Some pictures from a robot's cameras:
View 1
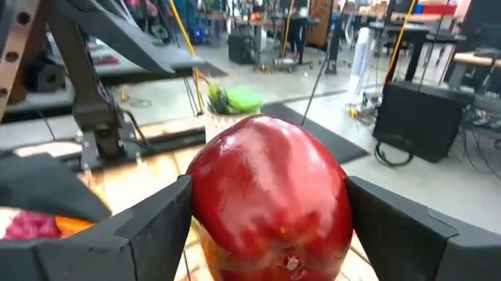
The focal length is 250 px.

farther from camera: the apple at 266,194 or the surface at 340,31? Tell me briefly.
The surface at 340,31, it's more distant.
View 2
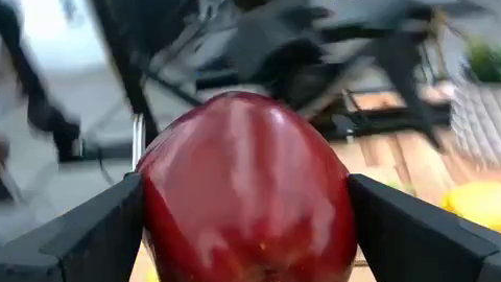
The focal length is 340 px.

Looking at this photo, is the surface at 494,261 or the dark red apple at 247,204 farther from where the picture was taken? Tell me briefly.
The dark red apple at 247,204 is deeper.
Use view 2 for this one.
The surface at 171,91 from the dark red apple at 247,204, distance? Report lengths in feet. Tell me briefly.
Straight line: 2.1ft.
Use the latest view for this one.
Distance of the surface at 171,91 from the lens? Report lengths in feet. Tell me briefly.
Maybe 2.3ft.
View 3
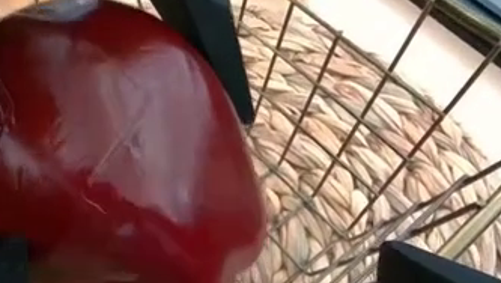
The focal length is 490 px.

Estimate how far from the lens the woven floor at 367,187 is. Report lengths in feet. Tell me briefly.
Somewhere near 0.9ft.
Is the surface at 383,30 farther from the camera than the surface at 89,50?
yes
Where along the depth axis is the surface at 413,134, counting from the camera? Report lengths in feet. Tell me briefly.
The surface at 413,134 sits about 1.0ft away.
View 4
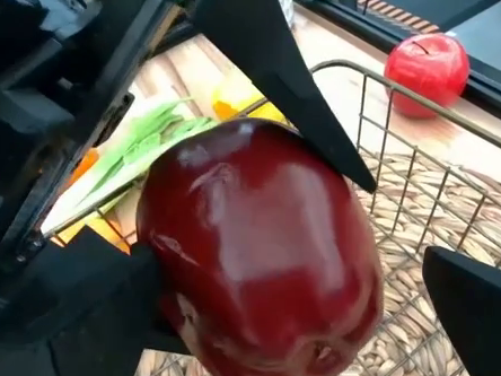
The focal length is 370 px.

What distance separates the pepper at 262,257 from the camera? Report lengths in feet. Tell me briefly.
0.3ft, roughly.
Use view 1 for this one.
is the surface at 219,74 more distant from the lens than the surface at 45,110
yes
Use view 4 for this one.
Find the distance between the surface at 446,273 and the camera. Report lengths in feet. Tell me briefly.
Maybe 0.3ft.
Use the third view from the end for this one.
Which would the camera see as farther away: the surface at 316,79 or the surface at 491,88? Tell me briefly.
The farther one is the surface at 491,88.
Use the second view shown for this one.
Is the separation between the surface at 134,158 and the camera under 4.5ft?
yes
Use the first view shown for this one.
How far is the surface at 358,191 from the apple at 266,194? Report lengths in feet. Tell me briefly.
Looks like 0.1ft.
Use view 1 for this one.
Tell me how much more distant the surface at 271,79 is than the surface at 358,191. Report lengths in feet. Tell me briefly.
Something like 13.6ft.
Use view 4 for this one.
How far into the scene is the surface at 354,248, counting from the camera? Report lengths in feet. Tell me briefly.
Looks like 0.3ft.
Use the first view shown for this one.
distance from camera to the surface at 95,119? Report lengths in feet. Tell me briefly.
Looks like 1.7ft.
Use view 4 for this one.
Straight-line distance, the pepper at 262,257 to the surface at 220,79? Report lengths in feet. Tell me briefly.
I get 1.4ft.
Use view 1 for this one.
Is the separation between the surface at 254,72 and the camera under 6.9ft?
no
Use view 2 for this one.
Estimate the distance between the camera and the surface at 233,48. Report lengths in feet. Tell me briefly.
Looks like 0.7ft.
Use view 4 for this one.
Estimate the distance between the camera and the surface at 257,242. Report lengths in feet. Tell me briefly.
It's 0.3ft away.
